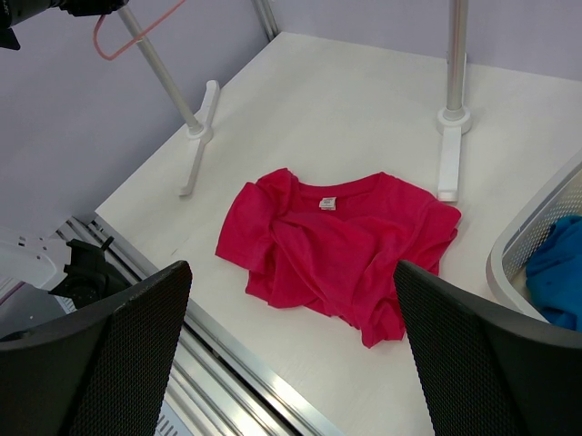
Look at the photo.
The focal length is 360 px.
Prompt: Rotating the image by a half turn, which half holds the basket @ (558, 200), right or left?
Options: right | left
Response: left

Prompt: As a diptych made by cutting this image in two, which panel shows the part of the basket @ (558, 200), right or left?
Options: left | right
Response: right

